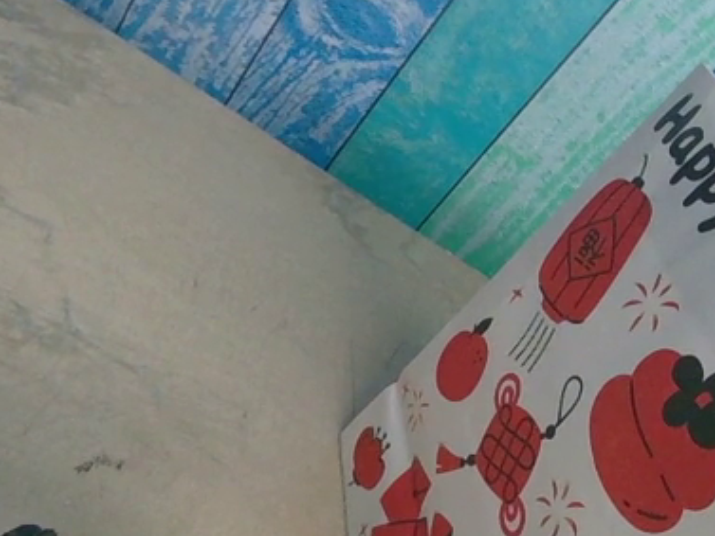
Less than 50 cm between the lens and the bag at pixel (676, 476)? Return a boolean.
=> True
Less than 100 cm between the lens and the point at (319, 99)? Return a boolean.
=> True
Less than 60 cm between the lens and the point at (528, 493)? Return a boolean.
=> True
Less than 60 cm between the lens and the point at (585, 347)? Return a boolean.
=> True
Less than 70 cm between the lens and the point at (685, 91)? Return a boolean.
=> True
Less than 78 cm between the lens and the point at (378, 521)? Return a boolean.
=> True
